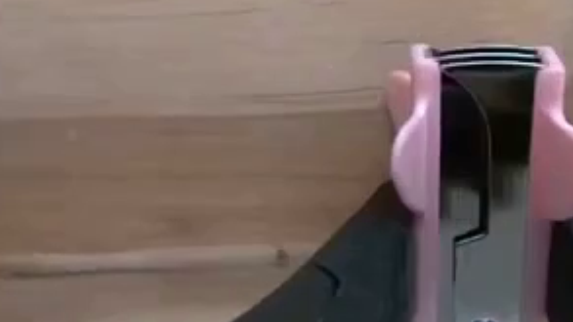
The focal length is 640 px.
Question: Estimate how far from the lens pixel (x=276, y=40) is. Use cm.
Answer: 11.0 centimetres.

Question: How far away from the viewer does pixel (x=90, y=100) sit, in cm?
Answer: 12.0 centimetres.

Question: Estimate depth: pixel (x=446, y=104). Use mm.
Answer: 87 millimetres.

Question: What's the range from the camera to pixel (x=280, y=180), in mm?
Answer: 115 millimetres.

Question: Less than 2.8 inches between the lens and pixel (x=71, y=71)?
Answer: No.

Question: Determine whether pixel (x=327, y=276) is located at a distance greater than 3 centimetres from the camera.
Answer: Yes.

